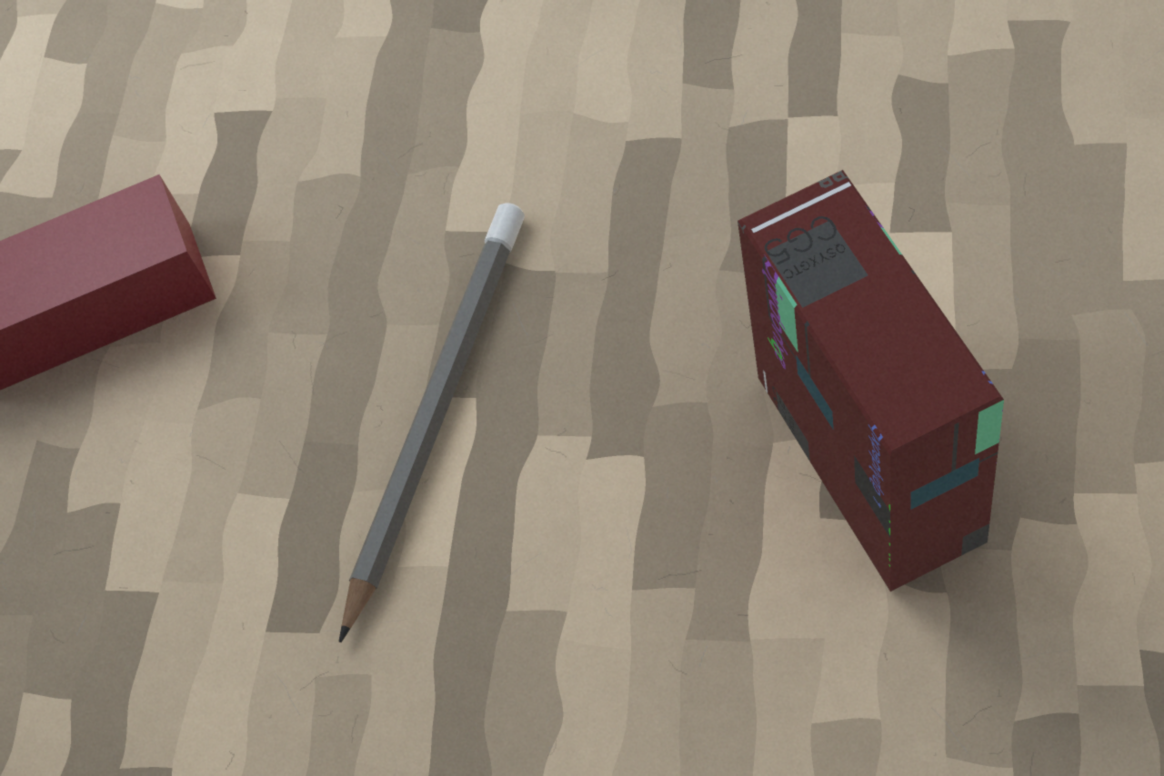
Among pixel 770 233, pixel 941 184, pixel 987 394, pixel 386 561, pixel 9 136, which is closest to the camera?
pixel 987 394

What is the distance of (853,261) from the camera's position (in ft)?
1.38

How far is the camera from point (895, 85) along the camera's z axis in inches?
21.28

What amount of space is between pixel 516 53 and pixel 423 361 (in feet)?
0.37

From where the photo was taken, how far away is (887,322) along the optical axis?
411mm

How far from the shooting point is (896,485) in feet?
1.34

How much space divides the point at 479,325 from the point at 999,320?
146mm

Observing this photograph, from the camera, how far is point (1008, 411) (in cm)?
48.4

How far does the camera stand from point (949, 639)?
456 mm

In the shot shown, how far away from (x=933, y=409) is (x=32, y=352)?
27.1 cm

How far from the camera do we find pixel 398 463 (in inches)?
19.49

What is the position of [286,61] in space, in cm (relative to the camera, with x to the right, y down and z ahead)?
(-9.5, -10.5, 58.1)

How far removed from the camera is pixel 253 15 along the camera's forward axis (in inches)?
23.32

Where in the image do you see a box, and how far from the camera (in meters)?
(871, 379), 0.405 meters

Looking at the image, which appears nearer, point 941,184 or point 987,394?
point 987,394

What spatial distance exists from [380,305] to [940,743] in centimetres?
20.4

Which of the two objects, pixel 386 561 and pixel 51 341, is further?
pixel 51 341

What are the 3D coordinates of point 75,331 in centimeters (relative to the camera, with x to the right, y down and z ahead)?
(-14.8, -1.7, 52.7)
